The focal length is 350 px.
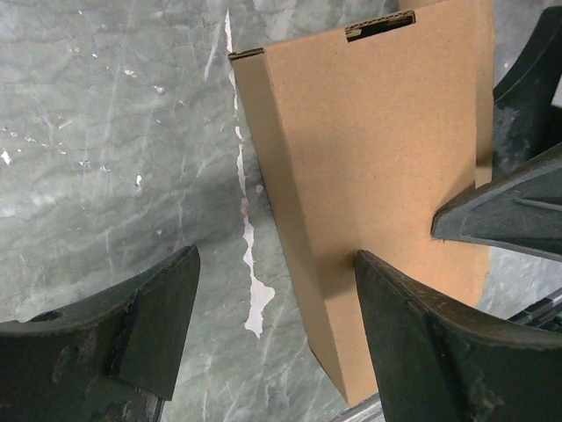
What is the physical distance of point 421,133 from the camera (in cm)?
14.4

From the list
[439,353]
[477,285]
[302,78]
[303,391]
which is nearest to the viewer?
[439,353]

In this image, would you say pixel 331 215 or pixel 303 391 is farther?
pixel 303 391

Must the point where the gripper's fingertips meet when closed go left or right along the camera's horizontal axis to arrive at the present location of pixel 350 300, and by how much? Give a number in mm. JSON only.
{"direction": "right", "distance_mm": 32}

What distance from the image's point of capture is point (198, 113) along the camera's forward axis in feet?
0.51

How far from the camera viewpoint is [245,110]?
0.16 m

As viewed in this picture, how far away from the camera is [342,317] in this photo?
0.16m

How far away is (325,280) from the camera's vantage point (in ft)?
0.50

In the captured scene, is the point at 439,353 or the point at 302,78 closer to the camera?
the point at 439,353

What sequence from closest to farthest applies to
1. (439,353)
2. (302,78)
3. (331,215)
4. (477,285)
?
(439,353) < (302,78) < (331,215) < (477,285)

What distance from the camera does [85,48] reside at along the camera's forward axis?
0.13 m

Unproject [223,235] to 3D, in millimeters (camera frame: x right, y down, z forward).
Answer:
(-29, 11, 177)

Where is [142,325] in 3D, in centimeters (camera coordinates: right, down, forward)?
(-3.7, 3.0, 9.3)

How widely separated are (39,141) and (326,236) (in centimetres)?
11.8

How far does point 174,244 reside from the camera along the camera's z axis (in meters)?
0.17

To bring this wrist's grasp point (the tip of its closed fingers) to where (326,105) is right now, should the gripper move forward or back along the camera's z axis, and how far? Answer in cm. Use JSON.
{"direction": "back", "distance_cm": 2.3}

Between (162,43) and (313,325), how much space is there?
0.525 ft

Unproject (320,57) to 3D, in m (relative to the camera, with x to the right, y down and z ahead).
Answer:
(0.014, -0.055, 0.120)

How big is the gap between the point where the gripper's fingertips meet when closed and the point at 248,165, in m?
0.05

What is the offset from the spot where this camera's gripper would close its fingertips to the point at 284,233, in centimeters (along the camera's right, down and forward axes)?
(0.1, -0.8, 3.1)

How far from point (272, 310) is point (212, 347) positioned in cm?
4.0

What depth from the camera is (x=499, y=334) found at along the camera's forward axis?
0.07 meters

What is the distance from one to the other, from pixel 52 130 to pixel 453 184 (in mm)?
172

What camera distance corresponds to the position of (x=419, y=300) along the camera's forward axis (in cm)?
9.3

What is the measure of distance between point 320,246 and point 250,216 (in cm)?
5.0

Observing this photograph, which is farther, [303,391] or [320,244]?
[303,391]

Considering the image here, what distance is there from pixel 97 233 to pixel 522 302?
1.364ft
